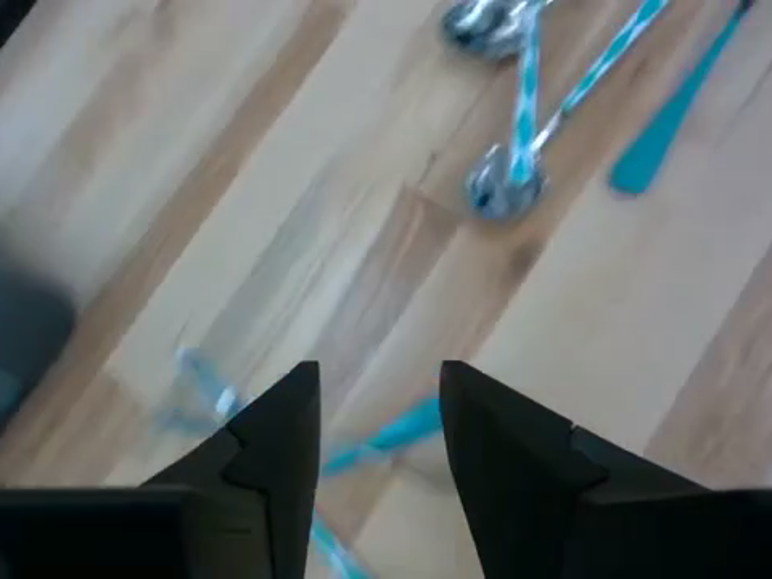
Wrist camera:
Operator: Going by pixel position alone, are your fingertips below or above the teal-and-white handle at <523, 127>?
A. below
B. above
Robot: A.
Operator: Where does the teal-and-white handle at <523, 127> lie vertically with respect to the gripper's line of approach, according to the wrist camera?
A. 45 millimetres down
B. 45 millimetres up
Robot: B.
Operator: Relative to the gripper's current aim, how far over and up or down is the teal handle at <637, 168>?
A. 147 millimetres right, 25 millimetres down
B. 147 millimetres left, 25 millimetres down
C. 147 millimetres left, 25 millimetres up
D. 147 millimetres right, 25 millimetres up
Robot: D.
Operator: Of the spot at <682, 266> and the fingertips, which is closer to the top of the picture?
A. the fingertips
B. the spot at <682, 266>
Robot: B.
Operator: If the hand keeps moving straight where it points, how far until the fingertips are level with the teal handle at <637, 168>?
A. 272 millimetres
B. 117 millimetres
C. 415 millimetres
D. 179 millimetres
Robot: D.
